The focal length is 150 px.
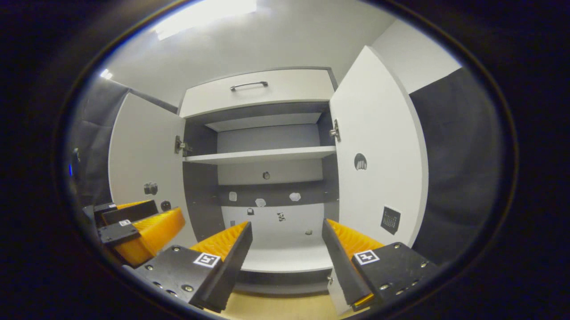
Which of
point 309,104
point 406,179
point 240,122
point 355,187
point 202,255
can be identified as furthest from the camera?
point 240,122

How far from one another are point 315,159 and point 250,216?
15.69 inches

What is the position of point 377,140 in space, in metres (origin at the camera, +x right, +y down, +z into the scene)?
(0.144, -0.041, 0.187)

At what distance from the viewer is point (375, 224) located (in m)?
0.185

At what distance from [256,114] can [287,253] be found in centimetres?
65.4

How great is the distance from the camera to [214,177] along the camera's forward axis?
543mm

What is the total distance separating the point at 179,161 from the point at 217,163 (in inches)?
6.18

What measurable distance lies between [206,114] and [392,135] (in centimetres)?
47.7

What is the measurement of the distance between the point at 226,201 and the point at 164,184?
1.059 feet

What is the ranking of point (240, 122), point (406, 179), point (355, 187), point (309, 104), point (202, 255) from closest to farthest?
1. point (202, 255)
2. point (406, 179)
3. point (355, 187)
4. point (309, 104)
5. point (240, 122)

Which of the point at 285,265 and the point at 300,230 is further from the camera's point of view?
the point at 300,230

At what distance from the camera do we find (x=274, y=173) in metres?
0.584

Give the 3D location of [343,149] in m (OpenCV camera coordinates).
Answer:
(0.142, -0.039, 0.328)

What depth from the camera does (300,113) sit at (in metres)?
0.476

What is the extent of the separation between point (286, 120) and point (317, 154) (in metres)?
0.232

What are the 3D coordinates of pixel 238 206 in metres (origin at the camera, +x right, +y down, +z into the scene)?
(-0.204, 0.210, 0.569)

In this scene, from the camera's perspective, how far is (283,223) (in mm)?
575

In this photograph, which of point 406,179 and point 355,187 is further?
point 355,187

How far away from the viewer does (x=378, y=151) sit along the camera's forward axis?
0.620 feet

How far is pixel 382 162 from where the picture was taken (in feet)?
0.591

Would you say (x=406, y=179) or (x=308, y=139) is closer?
(x=406, y=179)

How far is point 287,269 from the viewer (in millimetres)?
394

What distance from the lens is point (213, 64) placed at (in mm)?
792
